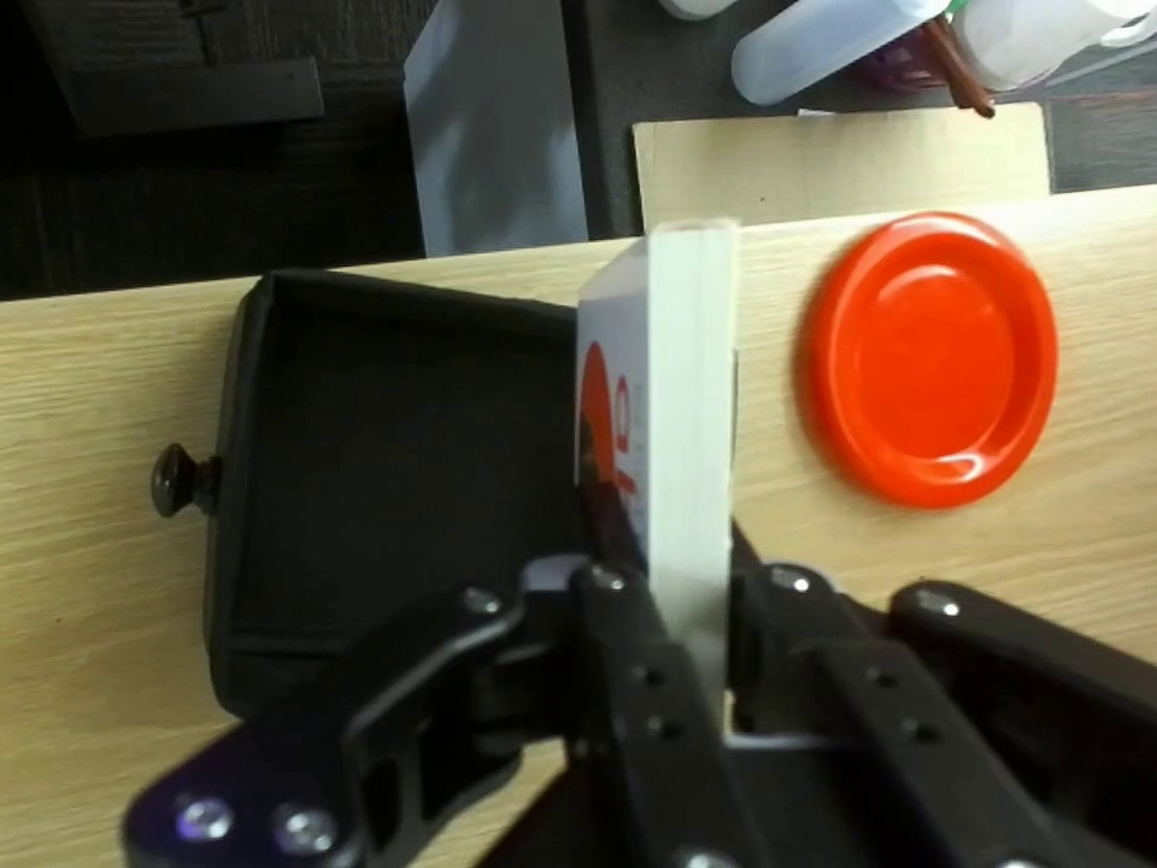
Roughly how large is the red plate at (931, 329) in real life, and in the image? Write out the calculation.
Real span ≈ 13.1 cm
Edge pixels: (931, 213), (931, 506)
Span in pixels = 506 - 213 = 293 px
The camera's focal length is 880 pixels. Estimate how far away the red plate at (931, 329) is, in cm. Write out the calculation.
Distance = focal length · real span / span in pixels = 880 · 13.1 / 293 = 39.3 cm
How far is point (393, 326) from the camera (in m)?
0.328
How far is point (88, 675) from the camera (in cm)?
30.7
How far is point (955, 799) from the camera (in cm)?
7.7
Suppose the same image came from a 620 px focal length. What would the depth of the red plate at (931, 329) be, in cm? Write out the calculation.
Distance = focal length · real span / span in pixels = 620 · 13.1 / 293 = 27.7 cm
